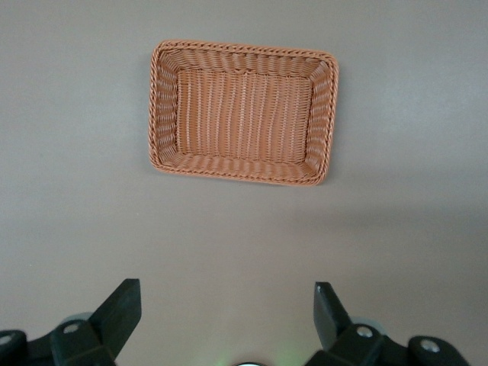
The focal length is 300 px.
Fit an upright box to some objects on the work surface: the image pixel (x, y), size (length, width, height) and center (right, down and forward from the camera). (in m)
brown wicker basket: [265, 114], [0.341, 0.245, 0.058], [-0.005, -0.133, 0.580] m

